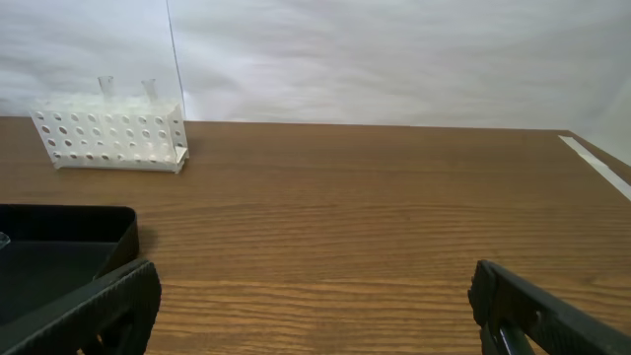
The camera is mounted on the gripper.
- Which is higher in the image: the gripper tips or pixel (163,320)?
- In the image, the gripper tips appear higher than pixel (163,320).
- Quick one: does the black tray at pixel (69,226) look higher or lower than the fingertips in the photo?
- In the photo, the black tray at pixel (69,226) appears higher than the fingertips.
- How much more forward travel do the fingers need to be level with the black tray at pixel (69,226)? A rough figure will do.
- Looks like 6 in.
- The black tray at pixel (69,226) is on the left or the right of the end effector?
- Easy: left.
